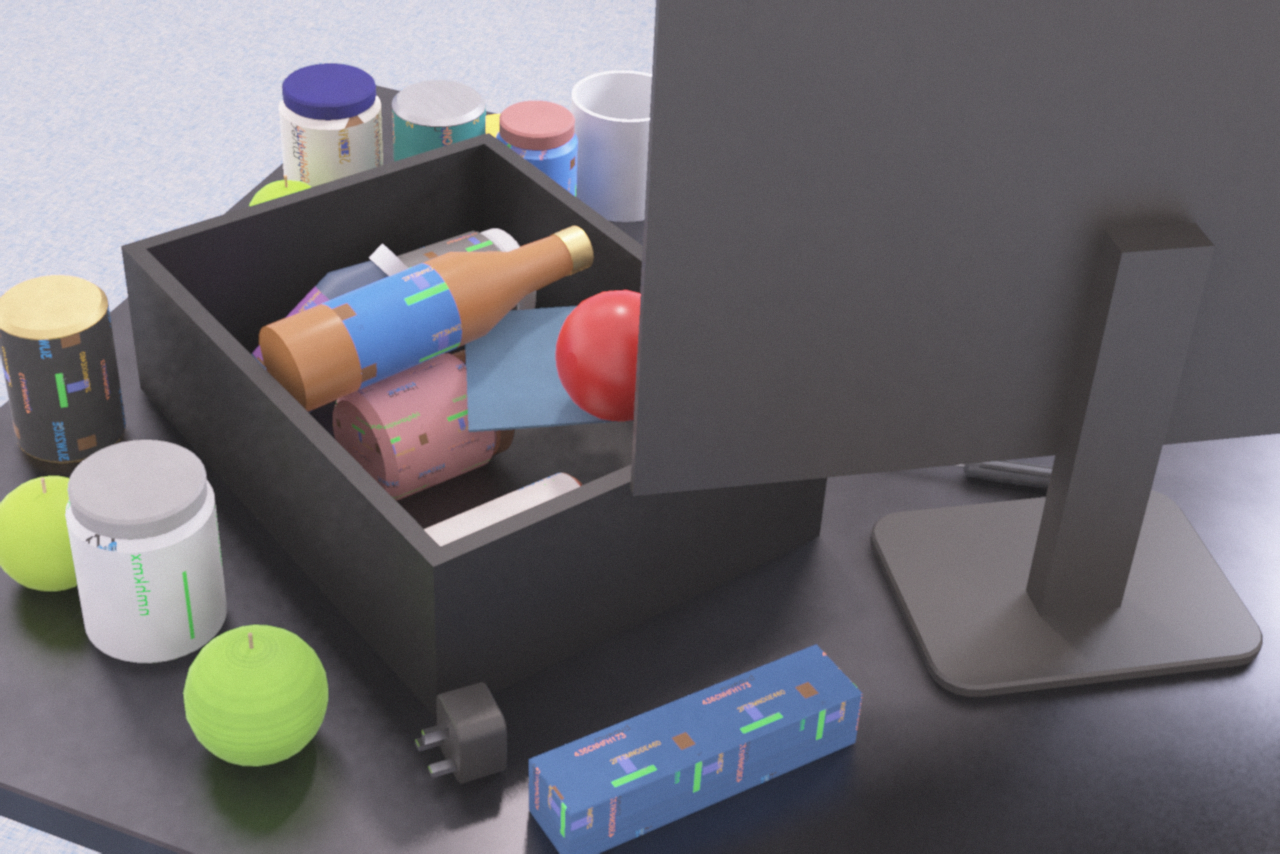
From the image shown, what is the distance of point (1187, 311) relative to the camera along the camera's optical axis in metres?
1.097

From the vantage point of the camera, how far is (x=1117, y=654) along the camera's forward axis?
1200 mm

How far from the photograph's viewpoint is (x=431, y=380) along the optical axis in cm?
127.4

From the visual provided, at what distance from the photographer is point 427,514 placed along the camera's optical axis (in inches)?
50.76

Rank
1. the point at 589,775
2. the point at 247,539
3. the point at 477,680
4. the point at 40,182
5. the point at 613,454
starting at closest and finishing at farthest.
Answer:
the point at 589,775, the point at 477,680, the point at 247,539, the point at 613,454, the point at 40,182

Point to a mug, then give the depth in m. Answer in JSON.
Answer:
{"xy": [613, 142], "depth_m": 1.563}

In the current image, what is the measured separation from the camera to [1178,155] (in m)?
1.063

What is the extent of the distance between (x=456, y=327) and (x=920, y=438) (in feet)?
1.028

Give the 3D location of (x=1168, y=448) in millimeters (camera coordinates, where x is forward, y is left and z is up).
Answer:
(1389, -379, -15)

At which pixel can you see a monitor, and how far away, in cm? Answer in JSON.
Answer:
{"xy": [974, 297], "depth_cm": 109.4}

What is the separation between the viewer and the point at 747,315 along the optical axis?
1069 mm

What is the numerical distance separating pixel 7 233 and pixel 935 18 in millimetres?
2517

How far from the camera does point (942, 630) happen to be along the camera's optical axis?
121.0 cm

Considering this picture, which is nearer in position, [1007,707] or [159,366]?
[1007,707]

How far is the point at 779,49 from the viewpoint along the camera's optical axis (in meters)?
0.973

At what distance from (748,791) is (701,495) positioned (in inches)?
7.35

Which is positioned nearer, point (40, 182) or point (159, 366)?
point (159, 366)

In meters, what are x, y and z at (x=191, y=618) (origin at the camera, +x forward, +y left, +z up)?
(1.157, 0.268, -0.114)

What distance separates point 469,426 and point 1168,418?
0.435 m
